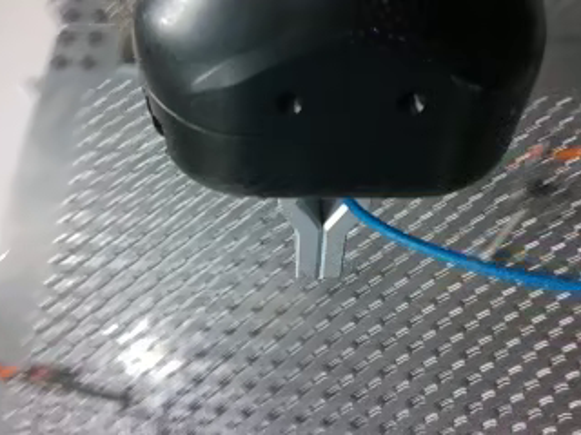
For the spot at (561, 66) versus the spot at (454, 405), the deeper object is the spot at (561, 66).
The spot at (334, 390) appears at a camera distance of 40.7 centimeters.
Ranking the spot at (84, 185) and the spot at (447, 336) by depth, the farther comes out as the spot at (84, 185).
The spot at (97, 350) has a depth from the camera of 43.0 centimeters.
The spot at (345, 319) sits 42.7 centimeters from the camera.
